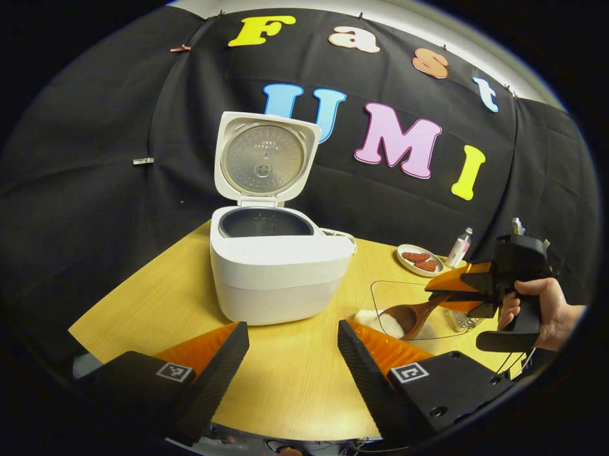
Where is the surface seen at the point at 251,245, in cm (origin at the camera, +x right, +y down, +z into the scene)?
(-7.5, 2.8, 28.6)

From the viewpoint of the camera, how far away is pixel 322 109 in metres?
0.696

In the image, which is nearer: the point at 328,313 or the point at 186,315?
the point at 186,315

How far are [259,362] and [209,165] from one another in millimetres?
843

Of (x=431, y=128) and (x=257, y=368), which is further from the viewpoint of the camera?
(x=431, y=128)

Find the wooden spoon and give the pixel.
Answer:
[406, 316]

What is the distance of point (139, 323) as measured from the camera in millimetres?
252

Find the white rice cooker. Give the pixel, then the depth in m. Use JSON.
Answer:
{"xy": [276, 272], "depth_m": 0.279}

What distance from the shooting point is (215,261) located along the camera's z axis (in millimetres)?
267

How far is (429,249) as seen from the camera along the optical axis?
0.908 meters

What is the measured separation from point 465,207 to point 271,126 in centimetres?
99.0

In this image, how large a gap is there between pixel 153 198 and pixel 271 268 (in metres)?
0.856

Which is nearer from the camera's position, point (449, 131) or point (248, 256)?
point (248, 256)

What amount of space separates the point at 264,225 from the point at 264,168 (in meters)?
0.169

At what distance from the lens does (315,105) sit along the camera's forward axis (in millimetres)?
690

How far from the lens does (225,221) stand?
434mm

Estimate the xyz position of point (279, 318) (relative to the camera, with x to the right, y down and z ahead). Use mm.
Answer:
(-42, 184, 335)

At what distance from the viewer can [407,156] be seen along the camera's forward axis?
2.464ft

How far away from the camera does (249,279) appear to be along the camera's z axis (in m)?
0.271
